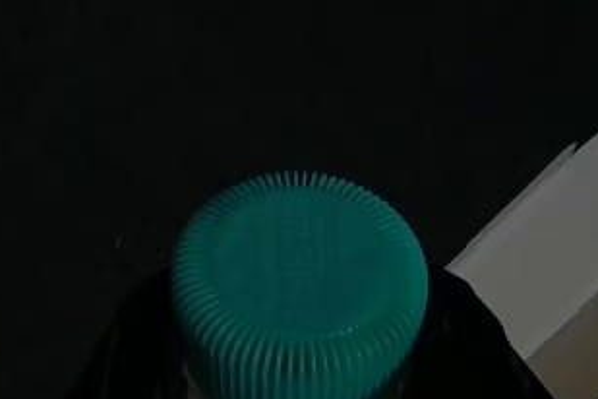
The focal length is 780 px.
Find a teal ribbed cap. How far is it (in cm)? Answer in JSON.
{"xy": [299, 272], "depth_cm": 8.4}
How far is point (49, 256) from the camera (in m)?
0.586
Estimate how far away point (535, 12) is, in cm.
60.3
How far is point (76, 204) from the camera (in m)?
0.577
